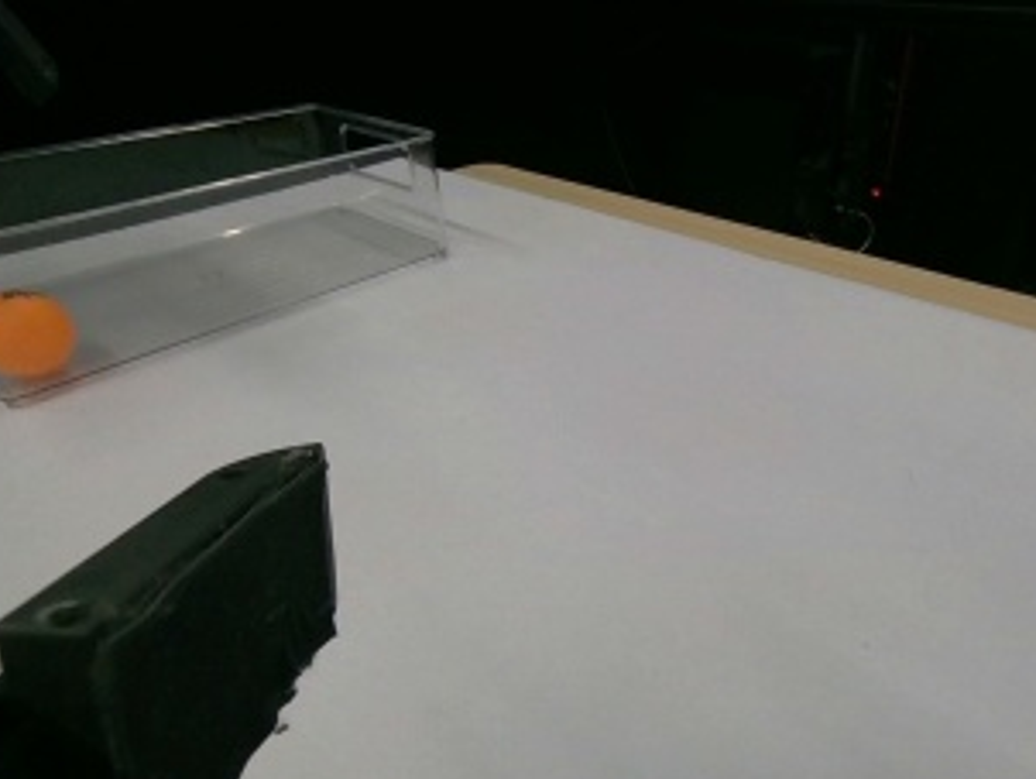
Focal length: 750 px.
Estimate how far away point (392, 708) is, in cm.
20.5
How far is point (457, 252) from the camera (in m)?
0.499
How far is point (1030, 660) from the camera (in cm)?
21.3
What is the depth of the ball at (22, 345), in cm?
36.2
